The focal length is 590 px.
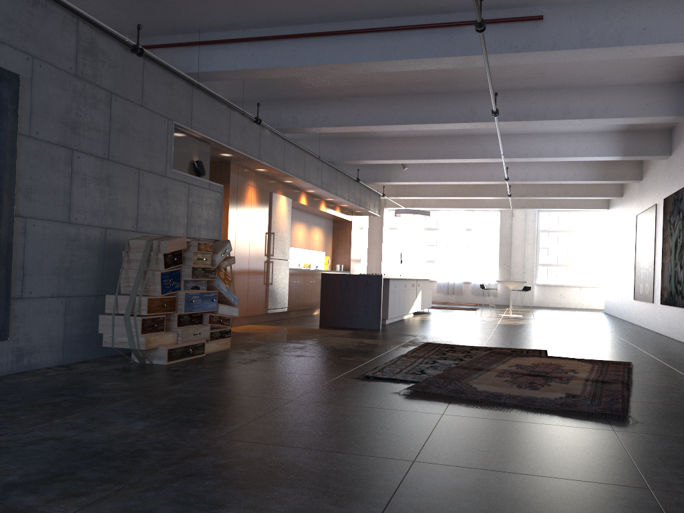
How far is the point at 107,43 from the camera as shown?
6.00 m

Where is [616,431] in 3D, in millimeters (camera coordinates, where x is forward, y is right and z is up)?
(3762, 1585, -1033)

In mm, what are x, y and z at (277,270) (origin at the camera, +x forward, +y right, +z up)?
(11370, -1723, -15)

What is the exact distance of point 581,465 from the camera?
3.04 meters

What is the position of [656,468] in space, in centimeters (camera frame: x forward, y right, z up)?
(303, 148, -102)

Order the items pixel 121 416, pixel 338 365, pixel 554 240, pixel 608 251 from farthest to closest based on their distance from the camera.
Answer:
1. pixel 554 240
2. pixel 608 251
3. pixel 338 365
4. pixel 121 416

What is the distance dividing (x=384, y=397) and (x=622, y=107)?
6716 mm

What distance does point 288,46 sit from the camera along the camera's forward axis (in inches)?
286

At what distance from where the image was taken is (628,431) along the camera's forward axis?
12.4 feet

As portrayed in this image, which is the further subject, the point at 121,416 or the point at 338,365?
the point at 338,365

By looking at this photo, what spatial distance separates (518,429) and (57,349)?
166 inches

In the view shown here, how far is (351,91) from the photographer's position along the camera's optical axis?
9.74 metres

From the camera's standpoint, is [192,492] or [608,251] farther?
[608,251]

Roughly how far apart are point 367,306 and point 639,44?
597cm

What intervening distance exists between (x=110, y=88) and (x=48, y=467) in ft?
14.7

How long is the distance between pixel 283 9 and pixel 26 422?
17.1 ft

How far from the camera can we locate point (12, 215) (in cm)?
492

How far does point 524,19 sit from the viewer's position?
21.2ft

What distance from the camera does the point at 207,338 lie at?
6606 mm

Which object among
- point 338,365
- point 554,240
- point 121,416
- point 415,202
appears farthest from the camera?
point 554,240

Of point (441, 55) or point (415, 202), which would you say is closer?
point (441, 55)

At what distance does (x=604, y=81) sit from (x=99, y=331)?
25.1 ft

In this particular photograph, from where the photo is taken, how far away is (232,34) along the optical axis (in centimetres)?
746
